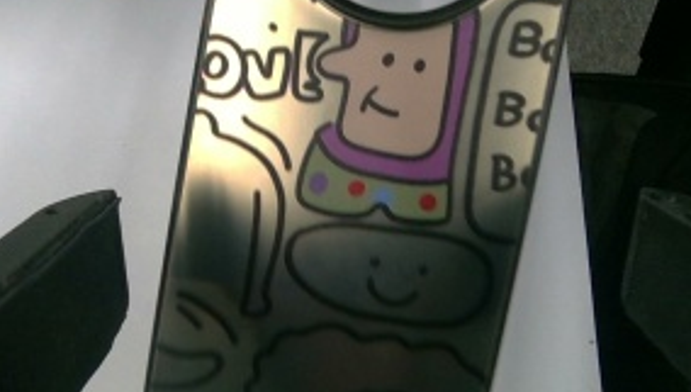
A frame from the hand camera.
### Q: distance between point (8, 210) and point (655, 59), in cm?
54.6cm.

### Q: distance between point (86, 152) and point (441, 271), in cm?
18.1cm.

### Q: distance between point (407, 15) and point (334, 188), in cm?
4.2cm.

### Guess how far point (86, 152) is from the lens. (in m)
0.233m.

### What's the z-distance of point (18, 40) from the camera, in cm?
26.2cm.

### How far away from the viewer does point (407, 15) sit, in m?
0.116m.

